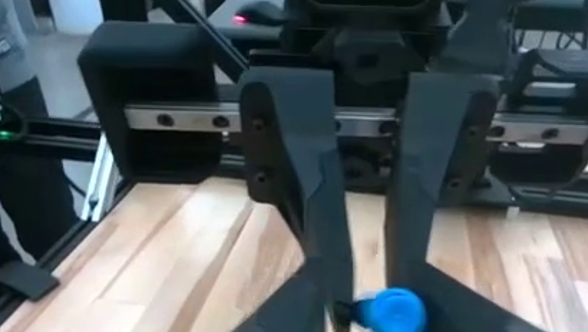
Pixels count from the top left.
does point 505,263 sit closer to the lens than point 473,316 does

No

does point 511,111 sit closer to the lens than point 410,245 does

No

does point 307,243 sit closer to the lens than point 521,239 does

Yes

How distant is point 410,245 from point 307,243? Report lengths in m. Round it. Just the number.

0.03

